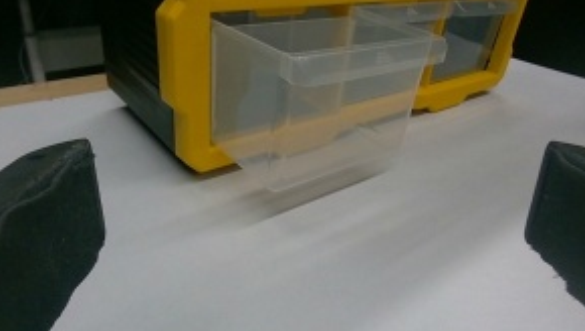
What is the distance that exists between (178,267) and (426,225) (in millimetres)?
154

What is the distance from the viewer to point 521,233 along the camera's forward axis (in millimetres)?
280

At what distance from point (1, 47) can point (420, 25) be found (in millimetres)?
1503

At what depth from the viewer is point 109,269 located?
0.713 ft

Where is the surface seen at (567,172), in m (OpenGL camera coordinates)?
(0.050, -0.001, -0.080)

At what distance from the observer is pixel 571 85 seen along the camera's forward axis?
0.57m

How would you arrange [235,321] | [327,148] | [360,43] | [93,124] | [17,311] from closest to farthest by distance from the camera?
1. [17,311]
2. [235,321]
3. [327,148]
4. [360,43]
5. [93,124]

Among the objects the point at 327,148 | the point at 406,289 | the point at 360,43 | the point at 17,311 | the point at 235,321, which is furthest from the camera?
the point at 360,43

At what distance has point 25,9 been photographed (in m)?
1.44

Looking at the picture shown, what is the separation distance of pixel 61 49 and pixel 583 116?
5.469 feet

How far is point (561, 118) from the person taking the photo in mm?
467

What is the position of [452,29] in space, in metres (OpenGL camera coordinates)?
(0.153, 0.130, -0.422)

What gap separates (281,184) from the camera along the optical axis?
0.838ft

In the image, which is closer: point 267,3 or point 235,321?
point 235,321

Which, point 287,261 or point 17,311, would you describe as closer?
point 17,311

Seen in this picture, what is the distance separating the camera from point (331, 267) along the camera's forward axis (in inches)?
9.27

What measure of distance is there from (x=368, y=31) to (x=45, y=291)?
282mm

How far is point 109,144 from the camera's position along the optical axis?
13.01 inches

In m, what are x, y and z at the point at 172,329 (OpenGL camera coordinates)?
(-0.053, -0.072, -0.190)

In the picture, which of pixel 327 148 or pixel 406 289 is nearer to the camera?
pixel 406 289

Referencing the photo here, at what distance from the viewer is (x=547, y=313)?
0.724 ft

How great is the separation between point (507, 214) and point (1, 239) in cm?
30.2

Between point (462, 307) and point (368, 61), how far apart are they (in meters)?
0.14
